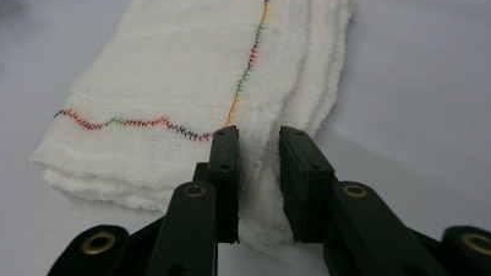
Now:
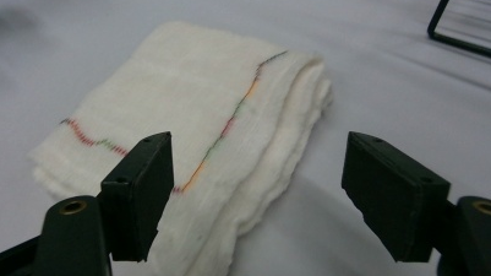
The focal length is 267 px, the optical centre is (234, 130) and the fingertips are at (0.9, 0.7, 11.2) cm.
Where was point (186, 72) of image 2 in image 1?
[186, 22]
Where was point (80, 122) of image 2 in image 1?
[77, 109]
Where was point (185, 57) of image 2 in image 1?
[178, 8]
